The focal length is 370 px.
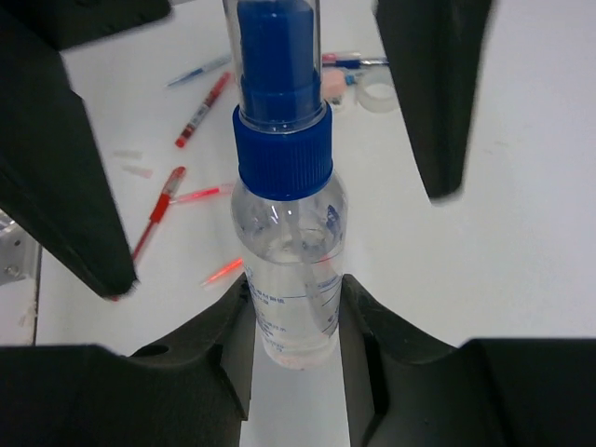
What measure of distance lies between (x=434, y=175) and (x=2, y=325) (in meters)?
0.402

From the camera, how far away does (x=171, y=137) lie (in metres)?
0.410

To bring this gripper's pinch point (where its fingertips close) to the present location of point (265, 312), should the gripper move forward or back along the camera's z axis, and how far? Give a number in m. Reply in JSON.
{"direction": "back", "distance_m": 0.026}

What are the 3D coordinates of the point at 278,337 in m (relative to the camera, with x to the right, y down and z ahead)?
(-0.009, 0.041, 0.134)

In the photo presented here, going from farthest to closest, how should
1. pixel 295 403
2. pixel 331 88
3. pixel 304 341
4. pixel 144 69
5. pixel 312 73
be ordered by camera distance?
pixel 144 69, pixel 331 88, pixel 295 403, pixel 304 341, pixel 312 73

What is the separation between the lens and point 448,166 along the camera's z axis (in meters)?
0.092

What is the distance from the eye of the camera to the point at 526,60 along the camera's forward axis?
0.409m

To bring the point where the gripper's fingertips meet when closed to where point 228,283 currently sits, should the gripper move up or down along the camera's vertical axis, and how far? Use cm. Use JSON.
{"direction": "down", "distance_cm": 2.9}

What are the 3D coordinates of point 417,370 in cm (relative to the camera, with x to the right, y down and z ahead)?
(1.4, 1.8, 4.6)

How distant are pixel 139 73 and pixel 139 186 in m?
0.170

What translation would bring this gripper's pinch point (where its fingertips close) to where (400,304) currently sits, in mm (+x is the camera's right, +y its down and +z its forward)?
(86, 44, 164)

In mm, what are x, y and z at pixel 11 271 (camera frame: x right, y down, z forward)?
(-278, 43, 346)

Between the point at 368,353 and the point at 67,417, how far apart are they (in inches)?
2.29

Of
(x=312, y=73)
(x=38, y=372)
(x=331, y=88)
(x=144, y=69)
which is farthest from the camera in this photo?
(x=144, y=69)

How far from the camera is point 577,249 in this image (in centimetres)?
31.8

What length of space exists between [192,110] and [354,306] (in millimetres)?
383

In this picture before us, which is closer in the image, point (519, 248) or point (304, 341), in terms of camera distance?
point (304, 341)

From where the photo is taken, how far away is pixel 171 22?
0.493 metres

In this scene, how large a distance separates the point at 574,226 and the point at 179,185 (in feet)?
1.247

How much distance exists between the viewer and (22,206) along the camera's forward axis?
0.080 meters

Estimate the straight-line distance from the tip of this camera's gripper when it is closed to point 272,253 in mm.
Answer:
54

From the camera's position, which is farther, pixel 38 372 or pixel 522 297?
pixel 522 297

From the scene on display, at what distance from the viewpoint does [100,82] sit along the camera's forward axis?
0.457 meters

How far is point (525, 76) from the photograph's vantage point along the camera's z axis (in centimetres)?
40.1

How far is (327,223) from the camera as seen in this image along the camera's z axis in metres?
0.096

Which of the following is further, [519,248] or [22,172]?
[519,248]

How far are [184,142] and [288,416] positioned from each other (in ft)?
0.958
